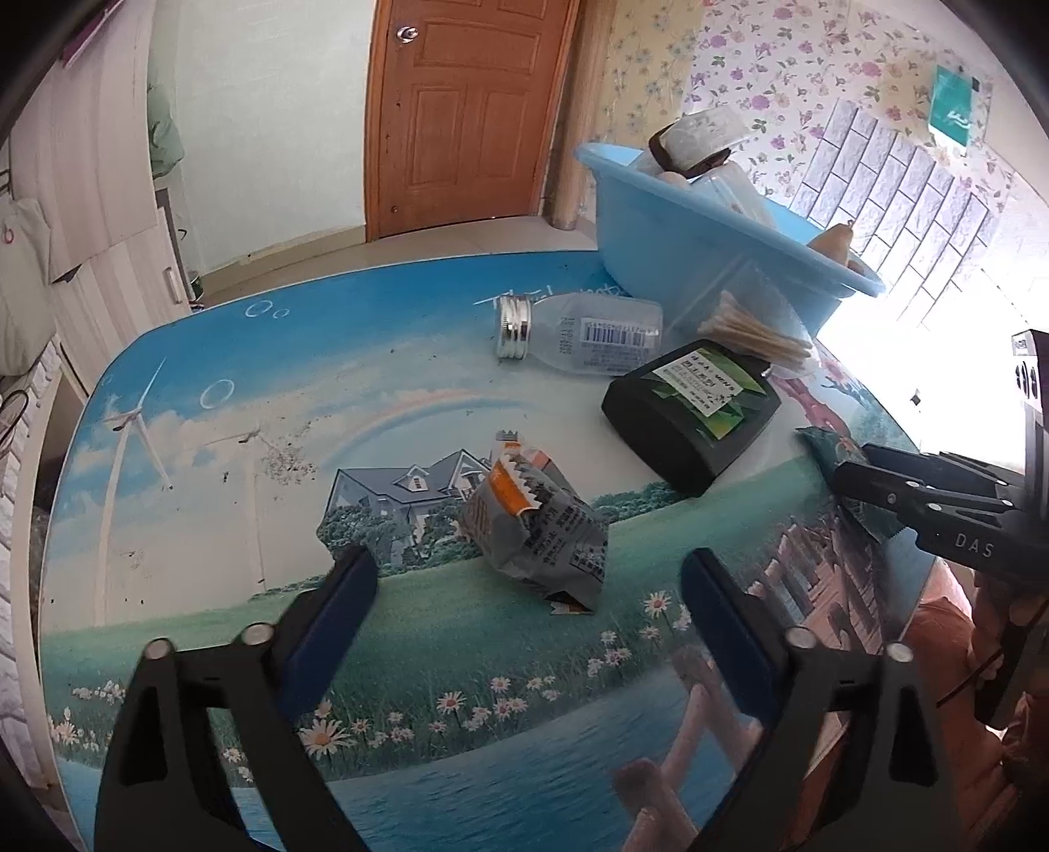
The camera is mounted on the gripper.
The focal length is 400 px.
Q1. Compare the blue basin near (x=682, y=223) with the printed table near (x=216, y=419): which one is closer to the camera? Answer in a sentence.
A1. Comparing the blue basin near (x=682, y=223) and the printed table near (x=216, y=419), the smaller distance from the camera belongs to the printed table.

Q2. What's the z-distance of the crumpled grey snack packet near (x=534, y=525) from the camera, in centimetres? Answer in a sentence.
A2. The z-distance from the camera to the crumpled grey snack packet near (x=534, y=525) is 10.7 cm.

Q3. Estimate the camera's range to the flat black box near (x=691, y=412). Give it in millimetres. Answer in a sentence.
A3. In this image, the depth of the flat black box near (x=691, y=412) is roughly 156 mm.

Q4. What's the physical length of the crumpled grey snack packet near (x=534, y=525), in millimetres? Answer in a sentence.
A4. At its longest, the crumpled grey snack packet near (x=534, y=525) measures roughly 46 mm.

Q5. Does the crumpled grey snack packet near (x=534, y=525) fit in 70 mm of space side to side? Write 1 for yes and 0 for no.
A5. 1

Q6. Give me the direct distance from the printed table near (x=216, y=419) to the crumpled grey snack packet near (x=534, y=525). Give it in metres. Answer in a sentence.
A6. Measured point to point, the printed table near (x=216, y=419) and the crumpled grey snack packet near (x=534, y=525) are 0.158 m apart.

